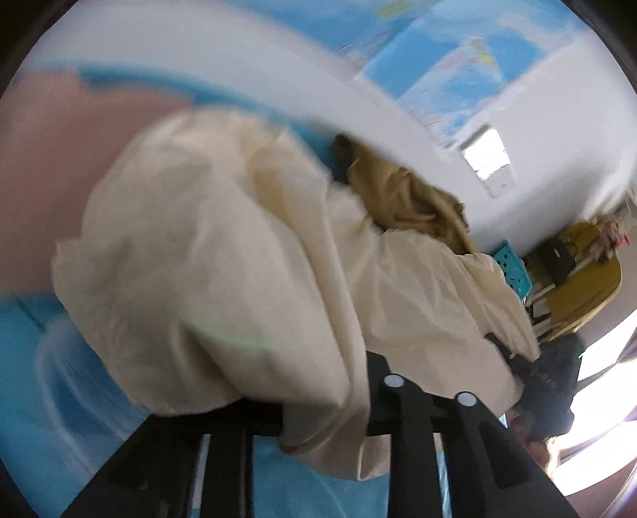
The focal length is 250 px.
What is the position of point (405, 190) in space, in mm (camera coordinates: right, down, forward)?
(129, -121, 344)

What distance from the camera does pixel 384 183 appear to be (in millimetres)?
328

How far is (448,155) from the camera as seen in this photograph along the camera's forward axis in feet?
1.318

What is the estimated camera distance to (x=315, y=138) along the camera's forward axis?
33.6cm

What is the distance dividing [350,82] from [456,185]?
13.42 inches

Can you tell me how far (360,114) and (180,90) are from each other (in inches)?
10.53

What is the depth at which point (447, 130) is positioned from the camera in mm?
350

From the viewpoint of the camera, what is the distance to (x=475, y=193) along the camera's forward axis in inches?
19.60

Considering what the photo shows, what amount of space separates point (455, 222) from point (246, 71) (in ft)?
1.358

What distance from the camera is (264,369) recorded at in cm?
5.7

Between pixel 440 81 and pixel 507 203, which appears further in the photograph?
pixel 507 203

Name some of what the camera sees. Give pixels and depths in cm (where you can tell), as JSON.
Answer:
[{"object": "mustard-brown garment", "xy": [406, 203], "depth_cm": 34.3}, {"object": "turquoise perforated basket", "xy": [512, 271], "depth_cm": 68.0}, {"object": "large cream garment", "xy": [223, 247]}]

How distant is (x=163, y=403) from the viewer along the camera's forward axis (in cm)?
5.1

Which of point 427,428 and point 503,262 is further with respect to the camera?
point 503,262

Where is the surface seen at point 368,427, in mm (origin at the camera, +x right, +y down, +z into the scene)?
(15, 48, 62)

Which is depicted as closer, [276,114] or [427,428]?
[427,428]

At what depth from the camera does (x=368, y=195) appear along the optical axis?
1.047 ft

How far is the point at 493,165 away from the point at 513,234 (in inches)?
16.61
